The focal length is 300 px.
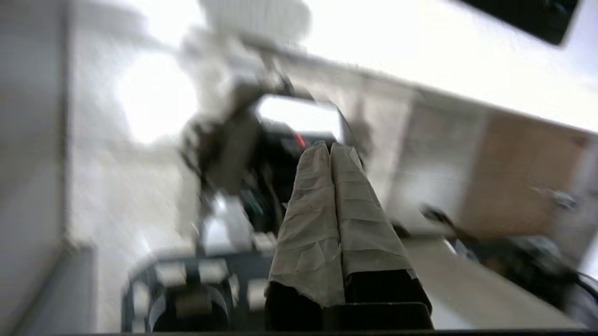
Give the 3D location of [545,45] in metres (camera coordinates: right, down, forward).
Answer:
(0.330, -0.170, 0.406)

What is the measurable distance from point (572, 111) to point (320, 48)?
17.31 inches

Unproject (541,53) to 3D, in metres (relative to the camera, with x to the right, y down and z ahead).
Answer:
(0.326, -0.161, 0.409)

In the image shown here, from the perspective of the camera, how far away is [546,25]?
1.284 ft

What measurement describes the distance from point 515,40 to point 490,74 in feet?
0.17

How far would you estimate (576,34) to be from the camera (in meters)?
0.42

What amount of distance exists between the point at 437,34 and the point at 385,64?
74mm

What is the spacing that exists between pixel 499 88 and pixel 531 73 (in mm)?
59

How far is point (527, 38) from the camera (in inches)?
15.42

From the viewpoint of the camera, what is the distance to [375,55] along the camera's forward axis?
32.7cm

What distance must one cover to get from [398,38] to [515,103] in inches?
8.71

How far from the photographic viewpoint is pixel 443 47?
35.4 cm

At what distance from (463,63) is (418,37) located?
0.08m

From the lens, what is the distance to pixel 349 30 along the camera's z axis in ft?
1.01

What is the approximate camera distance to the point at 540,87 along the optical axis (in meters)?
0.43

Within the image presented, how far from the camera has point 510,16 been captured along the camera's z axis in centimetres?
36.9

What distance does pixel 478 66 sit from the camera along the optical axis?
38.0cm

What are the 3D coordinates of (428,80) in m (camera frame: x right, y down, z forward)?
(0.153, -0.110, 0.361)
